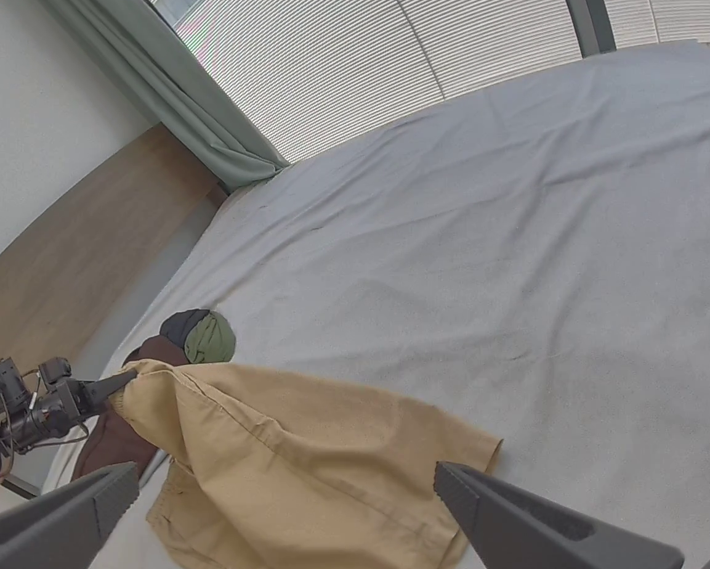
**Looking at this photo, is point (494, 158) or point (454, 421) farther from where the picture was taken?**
Point (494, 158)

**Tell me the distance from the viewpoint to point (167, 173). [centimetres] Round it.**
118 centimetres

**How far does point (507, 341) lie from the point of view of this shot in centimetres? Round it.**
34 centimetres

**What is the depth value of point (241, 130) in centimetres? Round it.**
121 centimetres

